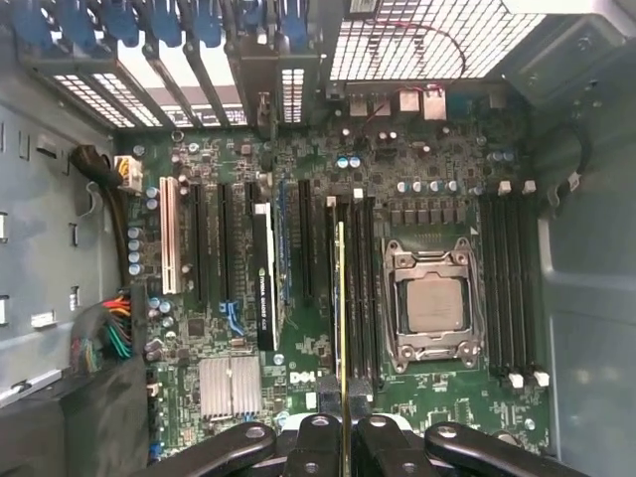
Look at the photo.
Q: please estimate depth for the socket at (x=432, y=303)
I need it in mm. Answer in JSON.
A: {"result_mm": 302}
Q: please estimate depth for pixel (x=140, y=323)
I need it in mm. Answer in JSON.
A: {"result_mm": 279}
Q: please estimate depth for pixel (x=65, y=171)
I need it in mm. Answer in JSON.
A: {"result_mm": 231}
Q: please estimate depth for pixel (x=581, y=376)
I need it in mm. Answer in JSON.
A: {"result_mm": 277}
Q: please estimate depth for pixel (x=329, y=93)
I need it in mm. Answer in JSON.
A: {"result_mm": 285}
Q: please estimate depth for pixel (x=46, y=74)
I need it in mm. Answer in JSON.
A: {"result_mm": 204}
